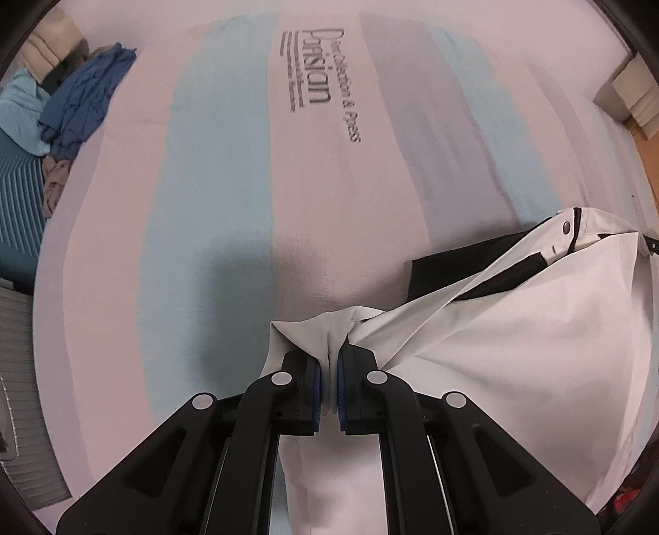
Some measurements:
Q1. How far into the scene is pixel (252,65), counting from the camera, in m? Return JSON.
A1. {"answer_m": 0.263}

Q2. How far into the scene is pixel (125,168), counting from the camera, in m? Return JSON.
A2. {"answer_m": 0.235}

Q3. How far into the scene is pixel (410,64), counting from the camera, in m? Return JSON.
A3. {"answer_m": 0.277}

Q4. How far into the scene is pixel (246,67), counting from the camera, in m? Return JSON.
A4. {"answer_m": 0.263}

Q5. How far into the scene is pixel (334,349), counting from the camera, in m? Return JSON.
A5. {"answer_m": 0.098}

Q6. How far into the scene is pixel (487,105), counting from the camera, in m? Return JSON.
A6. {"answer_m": 0.279}

